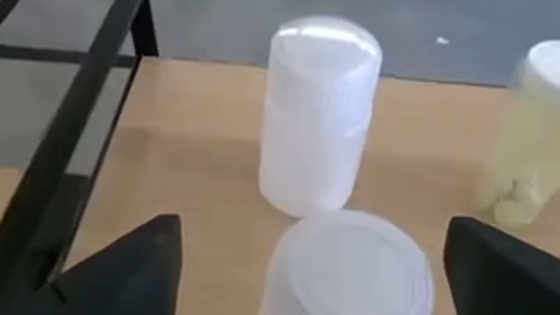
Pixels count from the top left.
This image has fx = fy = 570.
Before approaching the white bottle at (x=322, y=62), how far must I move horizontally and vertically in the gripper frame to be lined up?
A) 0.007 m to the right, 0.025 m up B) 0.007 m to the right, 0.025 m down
A
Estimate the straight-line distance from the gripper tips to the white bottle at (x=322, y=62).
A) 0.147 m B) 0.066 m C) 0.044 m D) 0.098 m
B
